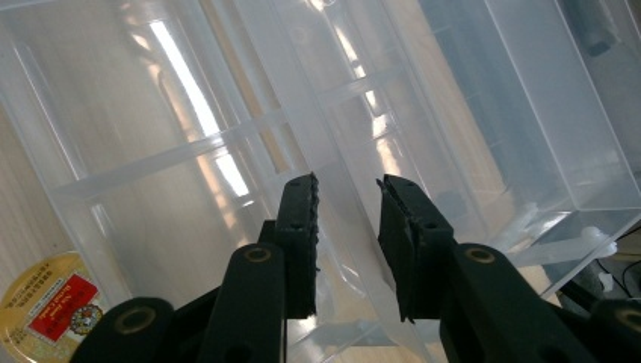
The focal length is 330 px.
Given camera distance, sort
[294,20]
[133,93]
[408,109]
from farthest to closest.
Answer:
[408,109] > [294,20] > [133,93]

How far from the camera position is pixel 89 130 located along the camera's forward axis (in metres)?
0.27

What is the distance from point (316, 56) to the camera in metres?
0.35

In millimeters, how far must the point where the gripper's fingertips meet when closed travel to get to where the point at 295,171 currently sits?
208

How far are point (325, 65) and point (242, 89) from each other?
93mm

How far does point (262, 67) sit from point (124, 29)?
12.4 cm

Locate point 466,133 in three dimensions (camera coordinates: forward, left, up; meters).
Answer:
(0.390, -0.175, 0.056)

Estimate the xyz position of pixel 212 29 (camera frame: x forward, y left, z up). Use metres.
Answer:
(0.318, 0.104, 0.148)

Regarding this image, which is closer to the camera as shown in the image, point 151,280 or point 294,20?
point 151,280

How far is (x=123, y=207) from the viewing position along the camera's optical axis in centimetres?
27.0

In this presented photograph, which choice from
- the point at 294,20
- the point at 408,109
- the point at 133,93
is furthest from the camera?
the point at 408,109

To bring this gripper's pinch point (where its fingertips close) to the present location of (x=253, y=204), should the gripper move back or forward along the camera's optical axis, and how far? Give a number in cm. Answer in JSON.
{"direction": "forward", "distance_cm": 18.9}

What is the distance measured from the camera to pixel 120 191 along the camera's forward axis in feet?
0.89

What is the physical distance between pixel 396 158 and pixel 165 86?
0.782 ft

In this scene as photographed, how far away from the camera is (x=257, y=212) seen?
301 mm

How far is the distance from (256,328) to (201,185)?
258mm

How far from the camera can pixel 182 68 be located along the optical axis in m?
0.30

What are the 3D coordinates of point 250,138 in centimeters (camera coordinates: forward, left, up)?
(31.2, 6.6, 4.1)

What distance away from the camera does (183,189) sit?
0.939 feet

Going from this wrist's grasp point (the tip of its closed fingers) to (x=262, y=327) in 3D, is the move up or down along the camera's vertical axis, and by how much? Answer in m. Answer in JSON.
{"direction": "down", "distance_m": 0.017}

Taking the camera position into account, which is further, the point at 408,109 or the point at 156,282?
the point at 408,109

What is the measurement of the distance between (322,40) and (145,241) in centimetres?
26.3

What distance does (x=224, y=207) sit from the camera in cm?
29.4

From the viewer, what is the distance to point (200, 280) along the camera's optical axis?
27.1 cm

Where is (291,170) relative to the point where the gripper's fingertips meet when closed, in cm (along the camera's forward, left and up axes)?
(20.4, 3.7, 1.7)

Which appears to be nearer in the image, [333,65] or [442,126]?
[333,65]

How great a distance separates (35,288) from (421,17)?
17.38 inches
